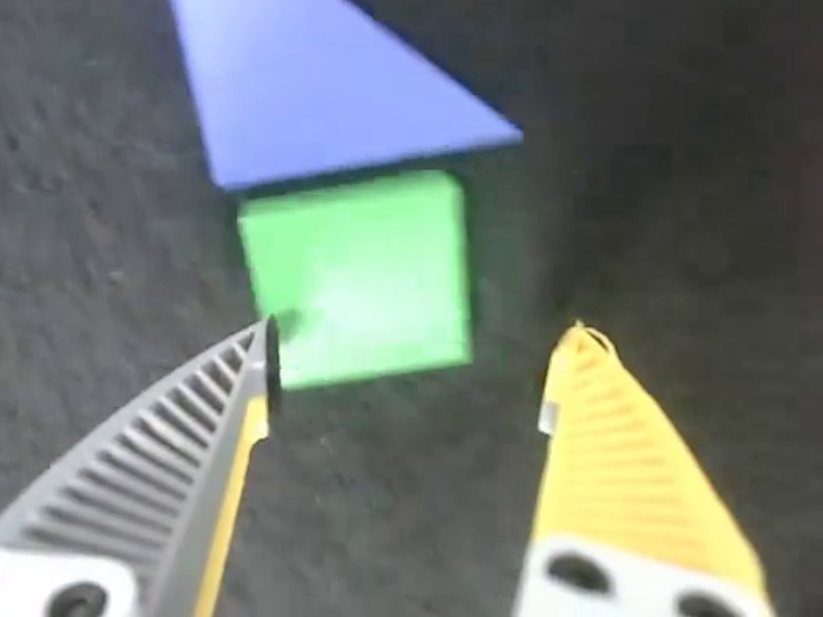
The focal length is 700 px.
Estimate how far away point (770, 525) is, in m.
0.162
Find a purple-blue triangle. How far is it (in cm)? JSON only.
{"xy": [293, 74], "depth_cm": 11.2}
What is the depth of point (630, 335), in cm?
14.0
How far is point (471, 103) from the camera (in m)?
0.117
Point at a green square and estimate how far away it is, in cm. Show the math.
Position in the image: (356, 268)
Edge pixels: (255, 296), (468, 263)
Span in pixels = √((468 - 255)² + (296 - 263)²) = 216 px
Actual span ≈ 3.9 cm
Depth = focal length · actual span / span in pixels = 700 · 3.9 / 216 = 12.6 cm
